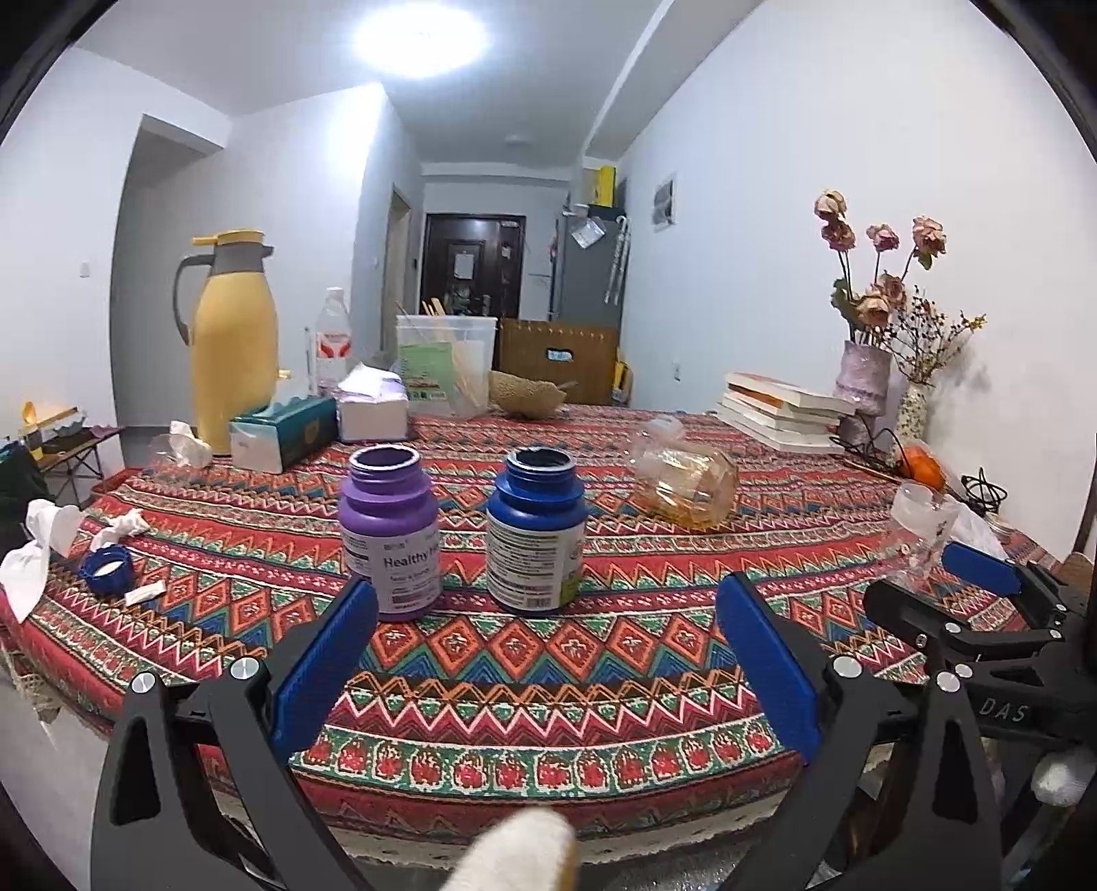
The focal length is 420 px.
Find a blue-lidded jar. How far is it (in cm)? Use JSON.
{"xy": [535, 506], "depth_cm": 24.0}
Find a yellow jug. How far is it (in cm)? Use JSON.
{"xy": [230, 338], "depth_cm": 41.9}
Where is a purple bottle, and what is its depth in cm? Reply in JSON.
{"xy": [386, 502], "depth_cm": 21.4}
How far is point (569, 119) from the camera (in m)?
2.667
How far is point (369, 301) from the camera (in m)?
2.950
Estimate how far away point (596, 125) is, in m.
2.548
